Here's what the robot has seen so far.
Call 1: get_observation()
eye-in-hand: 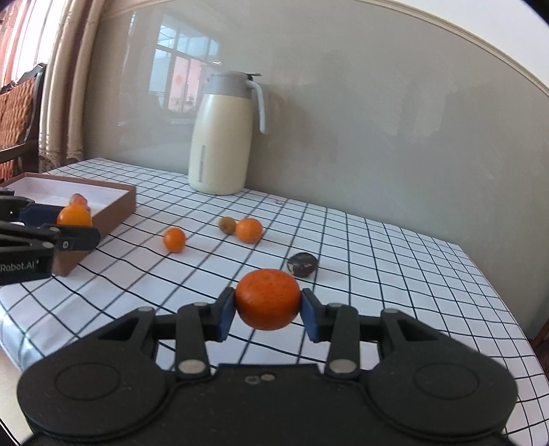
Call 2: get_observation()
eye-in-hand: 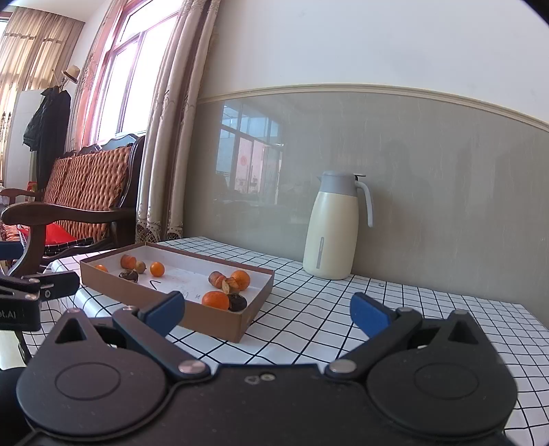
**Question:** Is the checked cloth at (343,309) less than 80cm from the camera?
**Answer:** yes

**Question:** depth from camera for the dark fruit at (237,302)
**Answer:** around 41.1cm

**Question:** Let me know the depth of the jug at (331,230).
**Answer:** around 62.0cm

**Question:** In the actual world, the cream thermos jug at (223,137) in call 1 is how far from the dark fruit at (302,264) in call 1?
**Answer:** around 32.9cm

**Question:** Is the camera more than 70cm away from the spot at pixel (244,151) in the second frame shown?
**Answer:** yes

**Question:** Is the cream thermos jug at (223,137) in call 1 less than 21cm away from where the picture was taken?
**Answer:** no

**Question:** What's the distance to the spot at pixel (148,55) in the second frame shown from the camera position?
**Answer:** around 127.8cm

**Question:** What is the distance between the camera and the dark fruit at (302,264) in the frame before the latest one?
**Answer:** around 31.5cm

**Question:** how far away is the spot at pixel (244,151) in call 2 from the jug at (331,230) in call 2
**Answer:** around 44.5cm

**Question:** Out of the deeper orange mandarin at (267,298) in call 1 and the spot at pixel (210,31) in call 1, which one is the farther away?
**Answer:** the spot at pixel (210,31) in call 1

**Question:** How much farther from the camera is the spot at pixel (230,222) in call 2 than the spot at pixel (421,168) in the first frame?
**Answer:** 39.2cm

